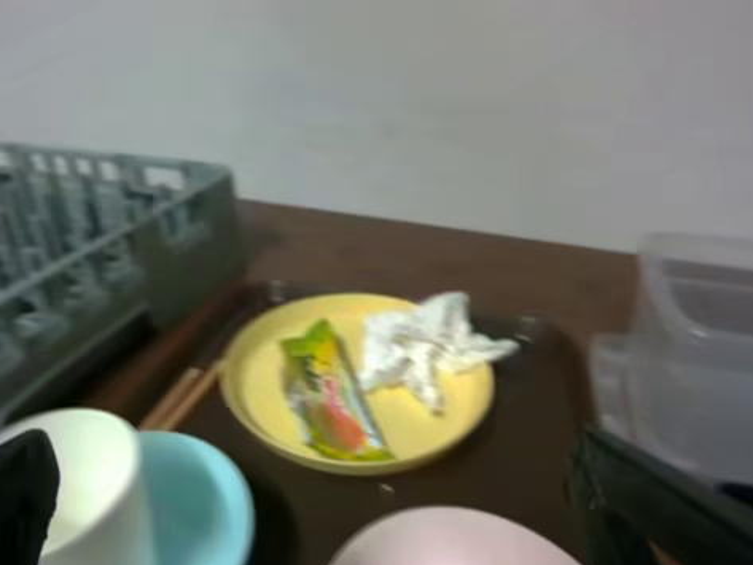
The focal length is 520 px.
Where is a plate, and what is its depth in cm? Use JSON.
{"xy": [424, 435], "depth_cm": 32.4}
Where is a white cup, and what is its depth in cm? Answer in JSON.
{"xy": [99, 541], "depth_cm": 18.7}
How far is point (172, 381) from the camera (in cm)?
38.4
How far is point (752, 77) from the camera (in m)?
0.44
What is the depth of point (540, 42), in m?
0.49
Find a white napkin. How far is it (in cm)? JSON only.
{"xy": [421, 341], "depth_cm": 37.5}
